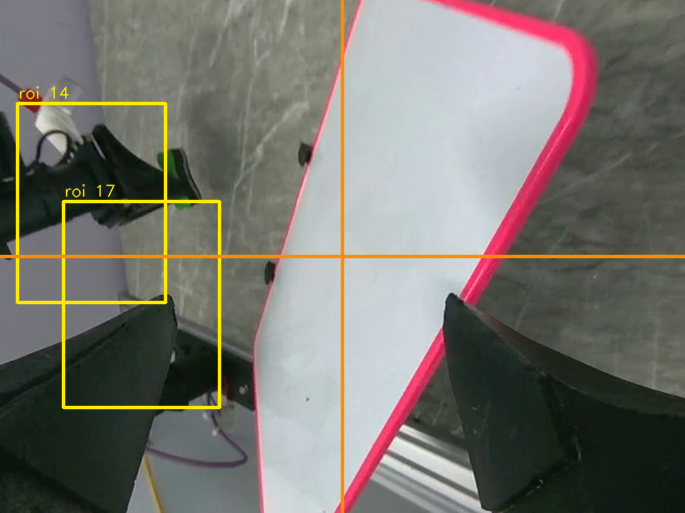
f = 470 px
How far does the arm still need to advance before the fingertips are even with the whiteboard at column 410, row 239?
2.9 inches

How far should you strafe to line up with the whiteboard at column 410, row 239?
1.9 inches right

